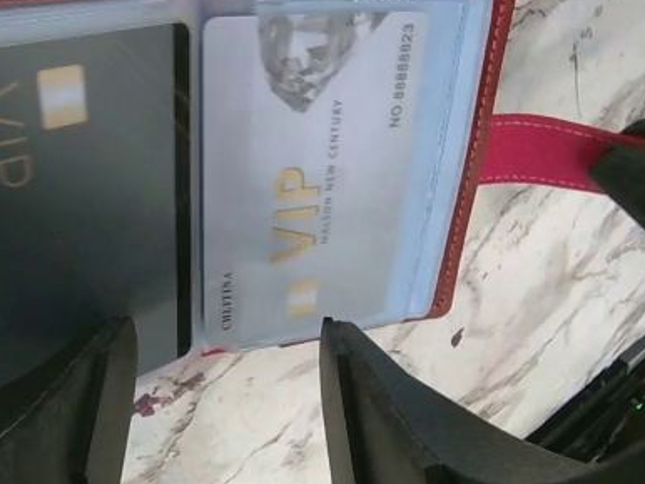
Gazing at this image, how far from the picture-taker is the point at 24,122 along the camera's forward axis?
0.113 m

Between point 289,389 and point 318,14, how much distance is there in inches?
5.14

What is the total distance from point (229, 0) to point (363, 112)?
4.2 cm

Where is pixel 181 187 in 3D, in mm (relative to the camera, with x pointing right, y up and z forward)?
(-31, 12, 144)

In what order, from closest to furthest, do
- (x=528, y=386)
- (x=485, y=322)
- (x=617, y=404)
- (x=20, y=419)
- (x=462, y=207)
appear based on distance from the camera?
1. (x=20, y=419)
2. (x=462, y=207)
3. (x=485, y=322)
4. (x=528, y=386)
5. (x=617, y=404)

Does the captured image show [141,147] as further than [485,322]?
No

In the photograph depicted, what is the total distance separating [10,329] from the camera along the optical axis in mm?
128

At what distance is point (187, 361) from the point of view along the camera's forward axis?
185 mm

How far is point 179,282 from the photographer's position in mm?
156

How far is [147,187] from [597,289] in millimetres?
303

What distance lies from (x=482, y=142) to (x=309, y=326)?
68mm

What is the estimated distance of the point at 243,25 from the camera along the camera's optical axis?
13.4cm

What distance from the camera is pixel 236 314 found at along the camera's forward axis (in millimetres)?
172

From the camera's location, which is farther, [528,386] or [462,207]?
[528,386]

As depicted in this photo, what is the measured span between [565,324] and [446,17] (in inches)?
10.03

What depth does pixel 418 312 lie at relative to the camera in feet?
0.666

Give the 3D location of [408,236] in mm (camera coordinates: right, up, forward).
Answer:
(23, 2, 183)

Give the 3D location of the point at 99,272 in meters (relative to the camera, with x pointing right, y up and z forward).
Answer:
(-0.048, -0.007, 0.137)

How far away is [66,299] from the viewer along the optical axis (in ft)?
0.441

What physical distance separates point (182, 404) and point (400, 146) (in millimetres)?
98

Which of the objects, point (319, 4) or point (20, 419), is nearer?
point (20, 419)

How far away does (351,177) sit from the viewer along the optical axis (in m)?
0.165

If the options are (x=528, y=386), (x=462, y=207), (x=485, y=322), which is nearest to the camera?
(x=462, y=207)
